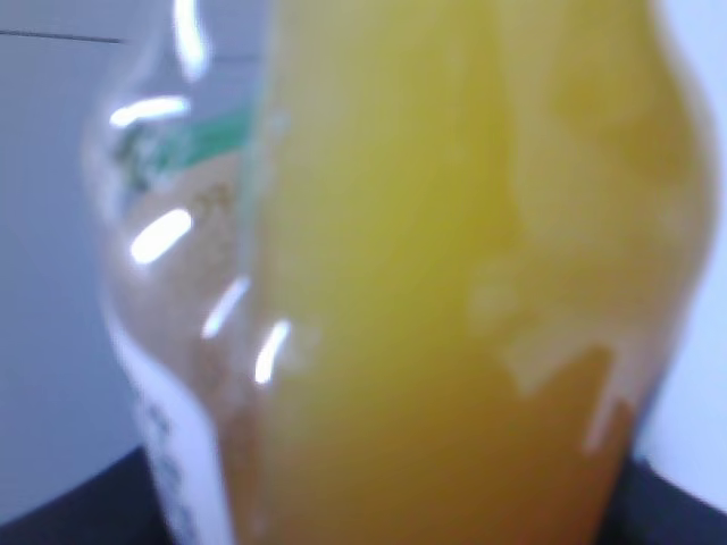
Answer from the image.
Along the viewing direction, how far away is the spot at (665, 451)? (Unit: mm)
About 230 millimeters from the camera.
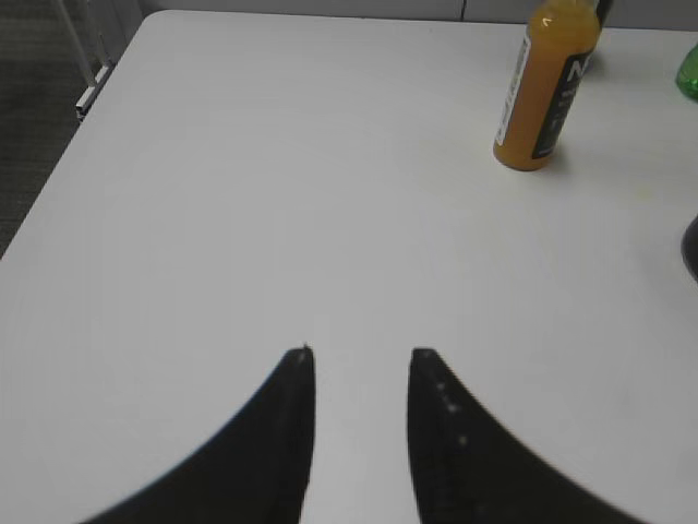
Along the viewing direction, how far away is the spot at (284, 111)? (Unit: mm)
About 574 millimeters from the camera.
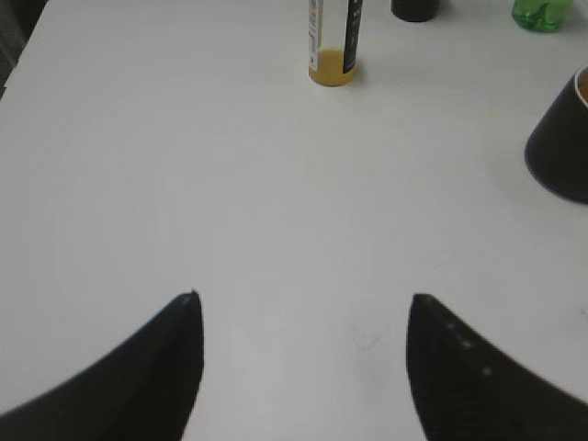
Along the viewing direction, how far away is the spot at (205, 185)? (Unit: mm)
About 442 millimeters from the camera.
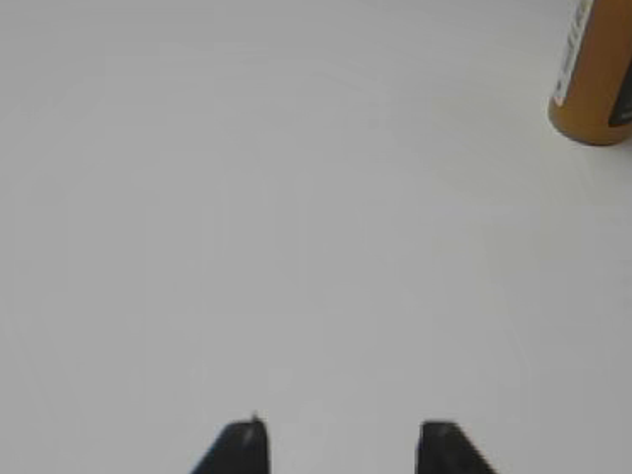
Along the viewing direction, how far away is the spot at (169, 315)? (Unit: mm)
About 430 millimeters from the camera.
